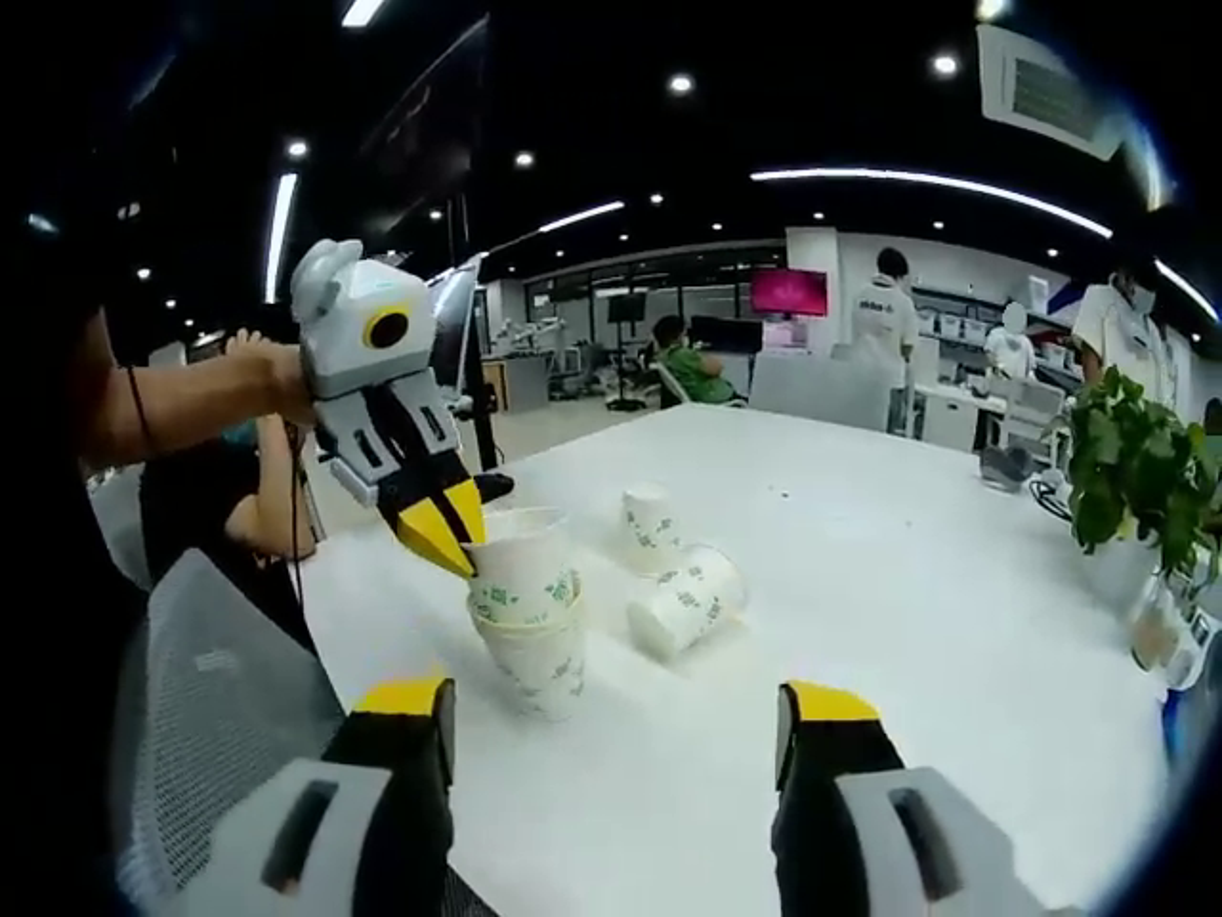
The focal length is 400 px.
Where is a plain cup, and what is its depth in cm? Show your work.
Location: (524, 583)
Edge pixels: (476, 573), (569, 560)
Apparent size = √((569 − 476)² + (573 − 560)²) = 94 px
Physical size ≈ 5.1 cm
Distance from the camera = focal length × physical size / apparent size = 400 × 5.1 / 94 = 21.7 cm
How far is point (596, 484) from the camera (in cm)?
66.5
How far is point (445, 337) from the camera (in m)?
0.64
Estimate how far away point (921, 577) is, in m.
0.35
